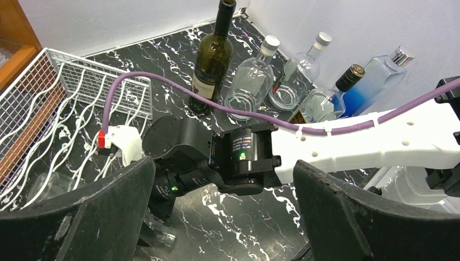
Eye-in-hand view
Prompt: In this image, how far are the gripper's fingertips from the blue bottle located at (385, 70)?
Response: approximately 0.446 meters

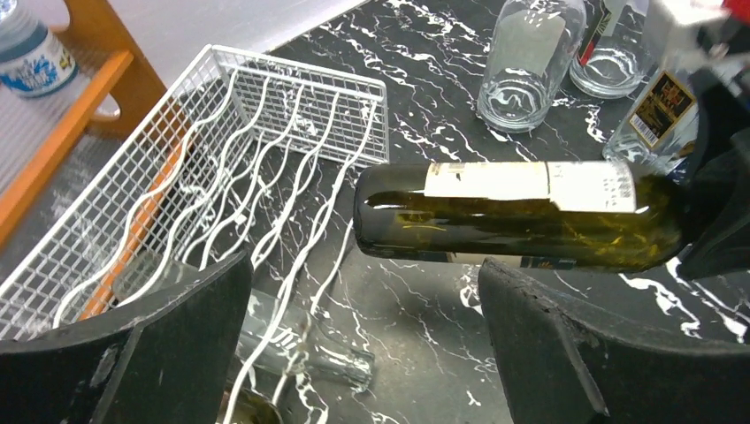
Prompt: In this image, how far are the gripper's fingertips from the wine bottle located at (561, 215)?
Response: approximately 0.149 meters

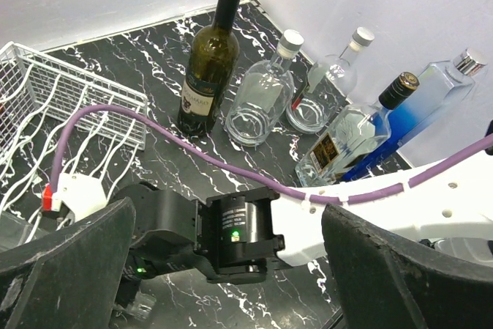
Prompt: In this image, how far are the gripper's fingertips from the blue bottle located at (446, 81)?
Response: approximately 0.440 meters

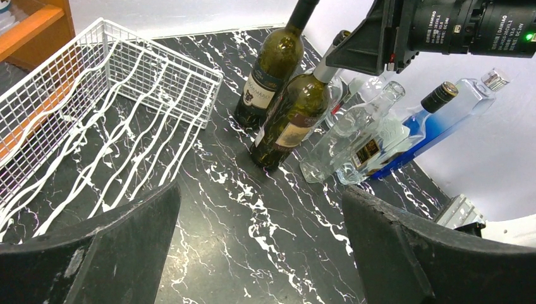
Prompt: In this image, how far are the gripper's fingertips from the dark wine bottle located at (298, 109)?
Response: approximately 0.287 meters

